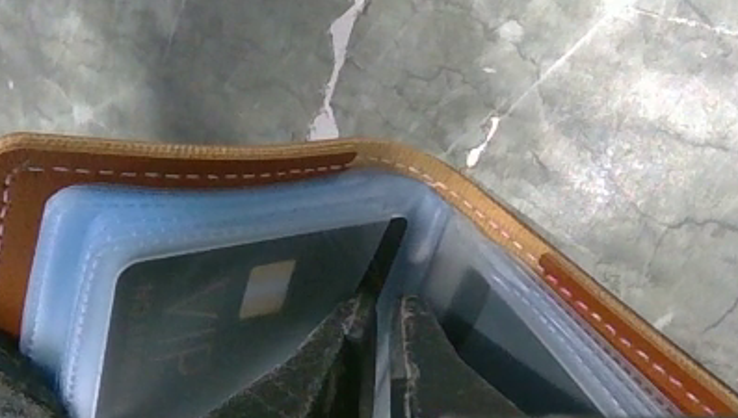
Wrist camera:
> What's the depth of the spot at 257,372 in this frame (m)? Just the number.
0.14
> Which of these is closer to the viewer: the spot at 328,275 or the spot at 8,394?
spot at 8,394
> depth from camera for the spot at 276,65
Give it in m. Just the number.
0.17
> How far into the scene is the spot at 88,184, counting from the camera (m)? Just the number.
0.11
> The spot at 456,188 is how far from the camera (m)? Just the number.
0.14
